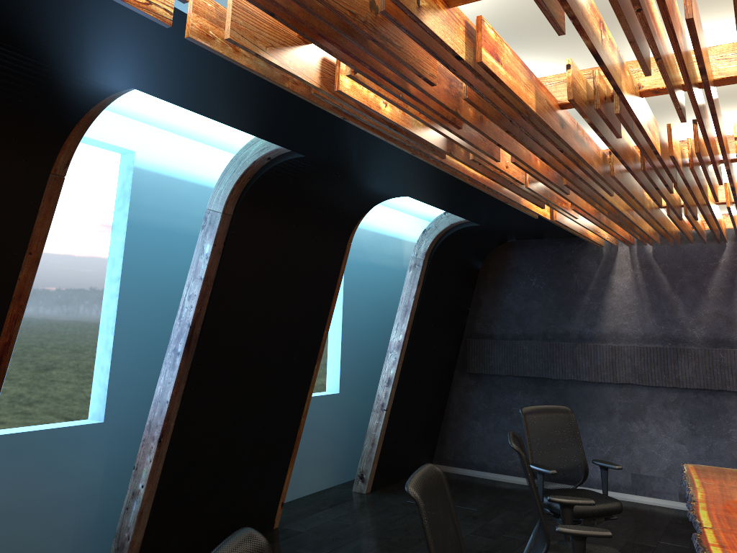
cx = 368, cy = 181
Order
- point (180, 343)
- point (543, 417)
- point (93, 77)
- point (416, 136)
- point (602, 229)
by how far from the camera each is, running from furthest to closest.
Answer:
1. point (602, 229)
2. point (543, 417)
3. point (180, 343)
4. point (416, 136)
5. point (93, 77)

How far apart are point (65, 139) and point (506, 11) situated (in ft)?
8.35

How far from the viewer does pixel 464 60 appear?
2.56 meters

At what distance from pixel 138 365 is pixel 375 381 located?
154 inches

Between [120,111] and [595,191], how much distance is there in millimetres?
3924

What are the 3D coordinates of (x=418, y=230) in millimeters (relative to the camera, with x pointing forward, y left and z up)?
(9948, -788, -761)

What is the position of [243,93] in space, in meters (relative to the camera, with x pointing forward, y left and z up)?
(3.33, 0.66, 0.46)

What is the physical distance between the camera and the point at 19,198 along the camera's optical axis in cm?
343

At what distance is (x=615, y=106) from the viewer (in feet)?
10.3

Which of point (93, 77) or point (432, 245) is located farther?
point (432, 245)

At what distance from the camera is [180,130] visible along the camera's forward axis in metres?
5.81

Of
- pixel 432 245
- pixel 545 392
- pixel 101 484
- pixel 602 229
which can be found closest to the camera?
pixel 101 484

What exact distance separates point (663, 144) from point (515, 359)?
494cm

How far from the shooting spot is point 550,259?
8283mm

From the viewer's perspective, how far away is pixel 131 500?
4575 mm

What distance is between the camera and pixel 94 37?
2.73 m

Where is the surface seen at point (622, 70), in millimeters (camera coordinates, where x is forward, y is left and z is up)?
(2880, -1157, 509)

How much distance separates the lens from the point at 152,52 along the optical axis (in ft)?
9.39

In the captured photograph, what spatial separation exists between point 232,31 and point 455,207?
4167 millimetres

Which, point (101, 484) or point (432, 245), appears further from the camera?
point (432, 245)

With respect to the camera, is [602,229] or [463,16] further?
[602,229]

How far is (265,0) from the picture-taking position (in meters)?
2.17

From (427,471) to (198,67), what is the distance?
7.19ft
